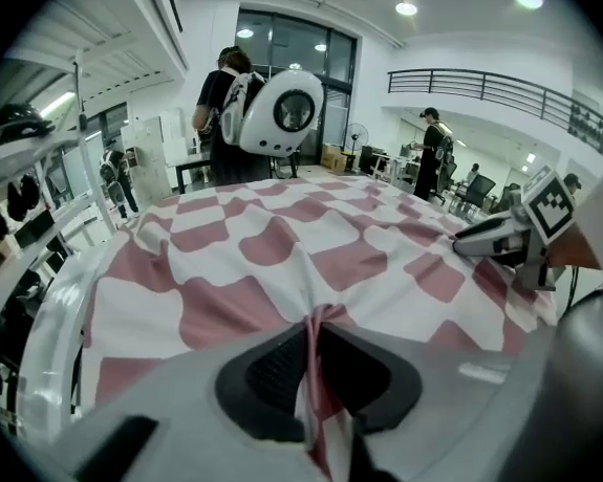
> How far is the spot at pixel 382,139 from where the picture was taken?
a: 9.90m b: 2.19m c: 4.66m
c: 4.66m
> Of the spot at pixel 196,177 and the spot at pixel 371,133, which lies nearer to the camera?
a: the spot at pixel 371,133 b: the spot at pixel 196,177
b: the spot at pixel 196,177
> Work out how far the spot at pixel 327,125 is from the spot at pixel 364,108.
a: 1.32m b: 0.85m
a: 1.32m
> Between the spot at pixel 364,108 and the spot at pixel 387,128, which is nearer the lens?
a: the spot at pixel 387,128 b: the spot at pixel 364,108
b: the spot at pixel 364,108
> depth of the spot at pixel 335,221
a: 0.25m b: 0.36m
a: 0.25m
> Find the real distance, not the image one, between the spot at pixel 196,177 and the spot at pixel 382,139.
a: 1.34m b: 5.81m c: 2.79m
b: 5.81m
